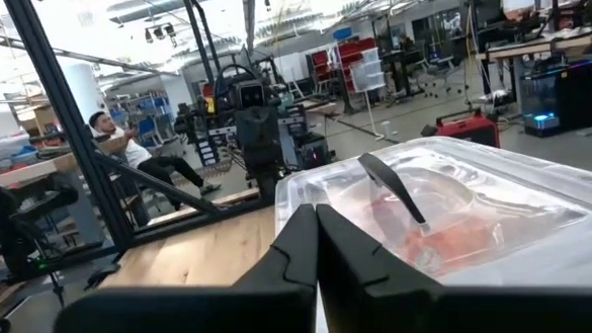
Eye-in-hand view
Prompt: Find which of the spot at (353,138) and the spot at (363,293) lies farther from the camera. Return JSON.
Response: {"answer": "spot at (353,138)"}

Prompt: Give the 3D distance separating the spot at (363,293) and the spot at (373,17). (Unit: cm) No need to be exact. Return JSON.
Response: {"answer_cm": 536}

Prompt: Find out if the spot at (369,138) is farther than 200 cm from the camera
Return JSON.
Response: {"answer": true}

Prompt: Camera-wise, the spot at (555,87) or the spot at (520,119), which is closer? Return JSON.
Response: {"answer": "spot at (555,87)"}

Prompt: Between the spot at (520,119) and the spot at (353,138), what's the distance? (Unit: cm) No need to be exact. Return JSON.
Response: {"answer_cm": 173}

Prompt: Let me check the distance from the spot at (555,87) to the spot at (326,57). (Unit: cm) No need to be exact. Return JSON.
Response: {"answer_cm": 266}

